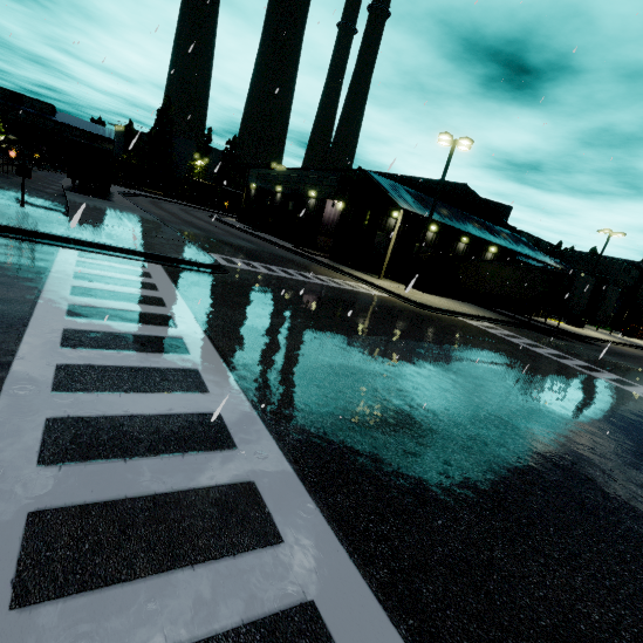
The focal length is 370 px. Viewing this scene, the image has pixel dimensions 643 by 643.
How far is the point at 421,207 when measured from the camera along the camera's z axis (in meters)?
30.4

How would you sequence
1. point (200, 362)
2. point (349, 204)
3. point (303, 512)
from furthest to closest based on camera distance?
point (349, 204), point (200, 362), point (303, 512)

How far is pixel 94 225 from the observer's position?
16343 mm

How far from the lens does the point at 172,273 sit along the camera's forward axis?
12722 mm

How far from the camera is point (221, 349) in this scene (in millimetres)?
7334

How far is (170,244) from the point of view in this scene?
1709 centimetres

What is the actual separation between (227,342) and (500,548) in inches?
231

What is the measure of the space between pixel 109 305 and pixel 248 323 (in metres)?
3.01

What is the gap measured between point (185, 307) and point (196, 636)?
7.84 metres

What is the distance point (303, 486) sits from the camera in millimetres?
4048

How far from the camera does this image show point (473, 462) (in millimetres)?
5555

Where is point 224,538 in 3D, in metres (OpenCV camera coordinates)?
(-0.83, 1.87, 3.15)

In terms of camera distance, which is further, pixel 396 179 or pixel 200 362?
pixel 396 179

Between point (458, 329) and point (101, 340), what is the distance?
15209mm

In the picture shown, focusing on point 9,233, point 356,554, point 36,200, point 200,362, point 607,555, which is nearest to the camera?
point 356,554

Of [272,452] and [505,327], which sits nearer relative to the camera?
[272,452]

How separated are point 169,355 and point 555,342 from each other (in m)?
24.3

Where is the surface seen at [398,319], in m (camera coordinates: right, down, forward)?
(3.33, -0.07, 15.98)

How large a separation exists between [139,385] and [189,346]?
1.88 metres

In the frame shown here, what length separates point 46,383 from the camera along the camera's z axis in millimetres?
4733

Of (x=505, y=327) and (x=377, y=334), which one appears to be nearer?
(x=377, y=334)

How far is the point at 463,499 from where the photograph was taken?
455cm

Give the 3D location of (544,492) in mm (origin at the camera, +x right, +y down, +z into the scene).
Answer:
(3250, 2499, 5211)
